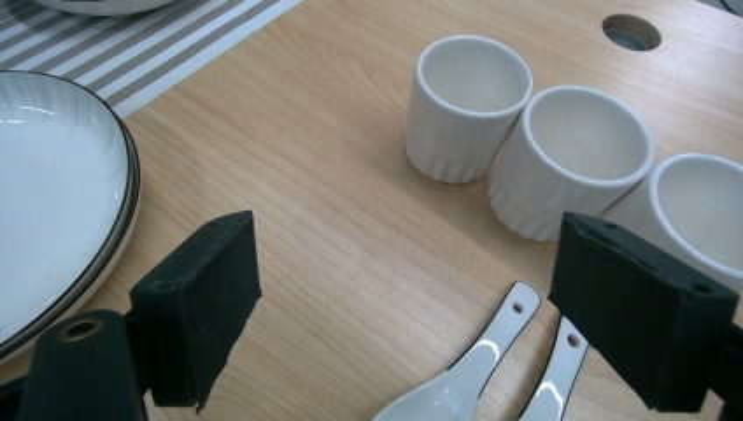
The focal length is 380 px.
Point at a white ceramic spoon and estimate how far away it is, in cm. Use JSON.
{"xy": [568, 360], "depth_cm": 18.7}
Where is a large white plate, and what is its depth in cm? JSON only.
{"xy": [69, 153], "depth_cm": 22.9}
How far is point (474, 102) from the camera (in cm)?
24.2
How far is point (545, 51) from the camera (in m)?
0.313
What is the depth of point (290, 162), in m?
0.251
